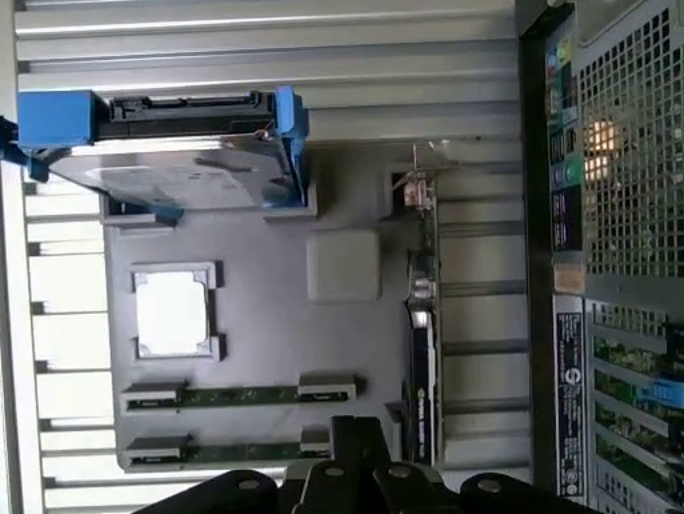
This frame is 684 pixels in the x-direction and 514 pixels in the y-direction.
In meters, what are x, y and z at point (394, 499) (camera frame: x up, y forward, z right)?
(-0.046, 0.097, 0.010)

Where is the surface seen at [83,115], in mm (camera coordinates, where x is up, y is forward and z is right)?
(50, 182, -91)

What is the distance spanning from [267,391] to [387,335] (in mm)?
86

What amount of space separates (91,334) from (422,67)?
11.09 inches

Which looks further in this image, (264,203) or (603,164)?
(264,203)

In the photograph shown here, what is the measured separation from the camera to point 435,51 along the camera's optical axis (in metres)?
0.354

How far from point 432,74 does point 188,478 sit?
0.315 m

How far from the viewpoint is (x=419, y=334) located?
0.269 meters

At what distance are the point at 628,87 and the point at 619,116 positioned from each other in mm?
14

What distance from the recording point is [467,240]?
13.89 inches

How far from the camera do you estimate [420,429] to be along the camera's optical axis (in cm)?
27.0

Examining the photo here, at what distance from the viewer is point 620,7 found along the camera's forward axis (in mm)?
258

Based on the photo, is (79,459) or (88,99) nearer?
(88,99)

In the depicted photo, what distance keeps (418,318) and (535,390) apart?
0.119 metres

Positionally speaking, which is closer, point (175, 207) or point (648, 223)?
point (648, 223)

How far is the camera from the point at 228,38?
13.79 inches

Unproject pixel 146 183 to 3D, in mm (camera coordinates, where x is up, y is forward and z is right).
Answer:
(35, 249, -94)

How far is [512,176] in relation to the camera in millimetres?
354

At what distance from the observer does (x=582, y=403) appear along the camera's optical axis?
33.6 cm

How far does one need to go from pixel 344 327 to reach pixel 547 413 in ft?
0.462

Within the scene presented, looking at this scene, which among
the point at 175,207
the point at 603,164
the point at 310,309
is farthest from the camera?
the point at 310,309

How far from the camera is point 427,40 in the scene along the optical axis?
354 millimetres

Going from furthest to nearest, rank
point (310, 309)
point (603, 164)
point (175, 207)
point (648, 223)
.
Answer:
point (310, 309) > point (175, 207) > point (603, 164) > point (648, 223)
